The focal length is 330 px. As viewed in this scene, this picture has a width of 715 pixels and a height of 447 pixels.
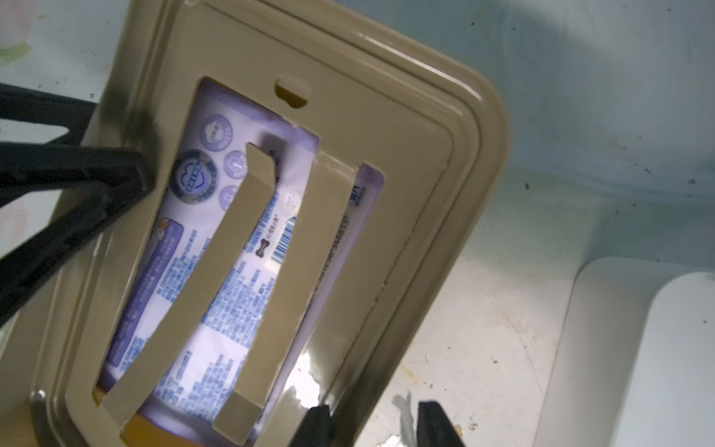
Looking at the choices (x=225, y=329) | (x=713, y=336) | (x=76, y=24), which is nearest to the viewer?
(x=225, y=329)

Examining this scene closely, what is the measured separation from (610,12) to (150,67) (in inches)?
9.11

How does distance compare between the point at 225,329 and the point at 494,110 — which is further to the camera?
the point at 225,329

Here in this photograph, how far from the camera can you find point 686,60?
0.583ft

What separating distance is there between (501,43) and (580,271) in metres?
0.130

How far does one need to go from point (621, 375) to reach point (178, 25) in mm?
206

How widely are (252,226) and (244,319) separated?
0.031 metres

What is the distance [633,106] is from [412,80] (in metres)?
0.164

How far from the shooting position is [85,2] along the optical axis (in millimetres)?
234

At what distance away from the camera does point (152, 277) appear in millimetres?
130

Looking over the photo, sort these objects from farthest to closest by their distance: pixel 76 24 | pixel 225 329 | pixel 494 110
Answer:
pixel 76 24, pixel 225 329, pixel 494 110

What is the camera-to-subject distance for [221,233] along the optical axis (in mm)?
122

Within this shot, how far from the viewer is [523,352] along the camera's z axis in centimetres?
18.8

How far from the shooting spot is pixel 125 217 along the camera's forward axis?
129mm

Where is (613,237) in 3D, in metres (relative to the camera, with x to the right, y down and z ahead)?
(0.142, 0.007, 0.182)

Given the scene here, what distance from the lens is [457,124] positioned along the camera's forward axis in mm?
93

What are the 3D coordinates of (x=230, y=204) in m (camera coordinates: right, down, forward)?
(-0.046, -0.006, 0.121)

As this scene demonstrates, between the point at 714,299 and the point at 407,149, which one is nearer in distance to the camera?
the point at 407,149

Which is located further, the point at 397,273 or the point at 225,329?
the point at 225,329

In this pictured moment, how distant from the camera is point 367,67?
0.322 feet

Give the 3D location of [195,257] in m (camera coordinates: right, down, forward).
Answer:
(-0.060, 0.012, 0.125)

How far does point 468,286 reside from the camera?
0.193 metres

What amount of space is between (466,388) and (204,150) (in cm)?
17.9
